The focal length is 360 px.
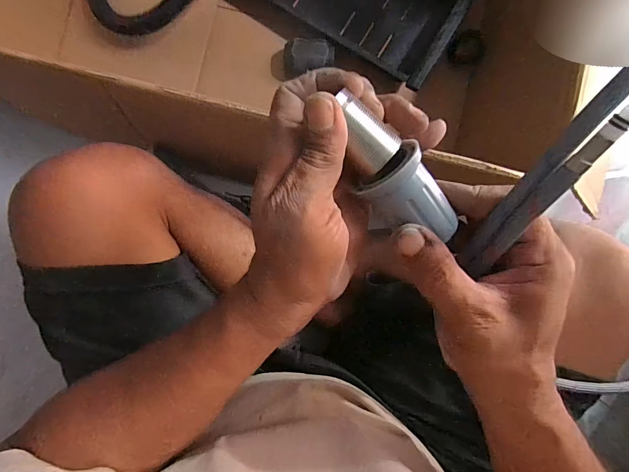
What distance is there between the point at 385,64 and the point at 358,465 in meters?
0.55

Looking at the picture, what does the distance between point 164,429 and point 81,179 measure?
0.711 feet

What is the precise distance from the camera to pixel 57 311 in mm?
312

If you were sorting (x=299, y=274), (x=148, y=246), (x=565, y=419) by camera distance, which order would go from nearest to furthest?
1. (x=299, y=274)
2. (x=565, y=419)
3. (x=148, y=246)

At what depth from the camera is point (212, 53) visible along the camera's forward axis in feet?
1.89

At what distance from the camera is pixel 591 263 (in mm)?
391

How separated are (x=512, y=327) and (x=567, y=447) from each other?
8.9cm

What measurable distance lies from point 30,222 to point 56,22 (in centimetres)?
43.1

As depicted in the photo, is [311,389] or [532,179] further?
[311,389]

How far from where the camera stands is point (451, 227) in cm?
22.9

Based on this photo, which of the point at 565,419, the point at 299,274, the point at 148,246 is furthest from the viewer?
the point at 148,246

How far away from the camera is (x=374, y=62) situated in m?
0.58

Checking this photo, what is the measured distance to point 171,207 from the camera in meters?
0.35

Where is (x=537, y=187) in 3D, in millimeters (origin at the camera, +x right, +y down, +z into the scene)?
(118, -26, 204)

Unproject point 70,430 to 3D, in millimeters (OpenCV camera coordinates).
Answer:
(-158, 125, 227)

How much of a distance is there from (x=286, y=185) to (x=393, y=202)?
6.4 cm

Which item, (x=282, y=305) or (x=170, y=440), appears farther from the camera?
(x=170, y=440)

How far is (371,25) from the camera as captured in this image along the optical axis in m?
0.60

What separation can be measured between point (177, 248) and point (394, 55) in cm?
46.9

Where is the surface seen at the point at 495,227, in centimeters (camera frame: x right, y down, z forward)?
(10.6, -0.5, 22.4)

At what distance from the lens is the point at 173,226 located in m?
0.35

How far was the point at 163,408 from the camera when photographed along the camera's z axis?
9.20 inches
